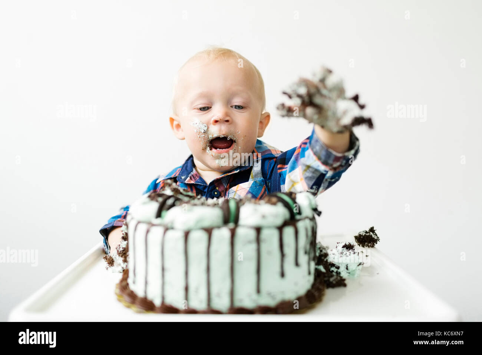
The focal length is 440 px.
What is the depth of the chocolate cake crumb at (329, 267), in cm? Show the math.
Endpoints: (318, 242), (339, 287)
Actual size ≈ 5.8 cm
Size in the image = √((339 - 318)² + (287 - 242)²) = 50 px
Depth = focal length × actual size / size in the image = 440 × 5.8 / 50 = 51.0 cm
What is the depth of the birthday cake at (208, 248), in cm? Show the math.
Endpoints: (117, 248), (316, 248)
Actual size ≈ 18.4 cm
Size in the image = 316 - 117 = 199 px
Depth = focal length × actual size / size in the image = 440 × 18.4 / 199 = 40.7 cm
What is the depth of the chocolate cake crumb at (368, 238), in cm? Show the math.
Endpoints: (356, 244), (377, 234)
Actual size ≈ 3.2 cm
Size in the image = √((377 - 356)² + (244 - 234)²) = 23 px
Depth = focal length × actual size / size in the image = 440 × 3.2 / 23 = 61.2 cm
